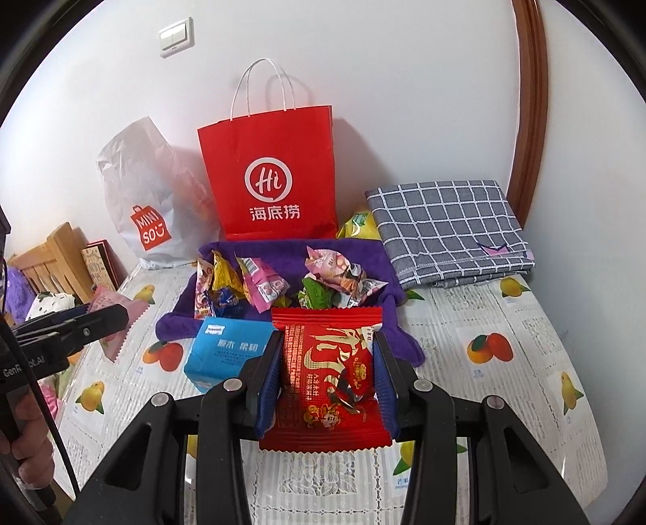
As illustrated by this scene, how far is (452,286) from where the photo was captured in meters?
0.396

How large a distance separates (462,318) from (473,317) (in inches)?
0.81

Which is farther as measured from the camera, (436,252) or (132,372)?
(436,252)

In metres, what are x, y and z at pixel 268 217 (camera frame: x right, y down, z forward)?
(-0.112, -0.107, 0.448)

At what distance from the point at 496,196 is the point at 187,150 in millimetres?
723

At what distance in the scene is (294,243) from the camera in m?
0.461

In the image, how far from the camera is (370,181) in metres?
0.515

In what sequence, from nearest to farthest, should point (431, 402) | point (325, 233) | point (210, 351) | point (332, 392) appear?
point (431, 402), point (332, 392), point (210, 351), point (325, 233)

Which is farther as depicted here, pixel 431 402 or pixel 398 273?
pixel 398 273

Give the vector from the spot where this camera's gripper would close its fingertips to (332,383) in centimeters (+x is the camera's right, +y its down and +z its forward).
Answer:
(0.0, 0.8, -3.3)

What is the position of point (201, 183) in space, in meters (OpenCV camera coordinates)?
(-0.294, -0.213, 0.495)

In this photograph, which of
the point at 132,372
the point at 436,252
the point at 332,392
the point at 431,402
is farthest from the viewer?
the point at 436,252

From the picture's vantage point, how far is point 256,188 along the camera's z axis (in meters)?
0.406

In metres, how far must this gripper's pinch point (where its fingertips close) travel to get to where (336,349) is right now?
0.025

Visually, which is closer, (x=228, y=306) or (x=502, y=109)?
(x=228, y=306)

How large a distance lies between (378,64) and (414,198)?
0.294 m

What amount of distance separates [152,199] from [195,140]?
184 mm

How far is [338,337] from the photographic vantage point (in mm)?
109

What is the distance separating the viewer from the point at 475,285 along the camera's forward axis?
15.51 inches

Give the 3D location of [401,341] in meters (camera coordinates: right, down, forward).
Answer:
(0.090, 0.081, 0.289)

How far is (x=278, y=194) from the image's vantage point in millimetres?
414

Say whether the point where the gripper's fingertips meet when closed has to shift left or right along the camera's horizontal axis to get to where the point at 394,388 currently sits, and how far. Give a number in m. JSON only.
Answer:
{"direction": "right", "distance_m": 0.021}

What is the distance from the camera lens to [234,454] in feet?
0.159

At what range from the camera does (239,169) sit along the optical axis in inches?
14.96

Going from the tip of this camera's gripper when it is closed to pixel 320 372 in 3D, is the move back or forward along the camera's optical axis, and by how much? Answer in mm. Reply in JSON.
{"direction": "back", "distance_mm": 31}

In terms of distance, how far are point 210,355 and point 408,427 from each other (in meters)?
0.247

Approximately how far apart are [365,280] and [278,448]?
304 millimetres
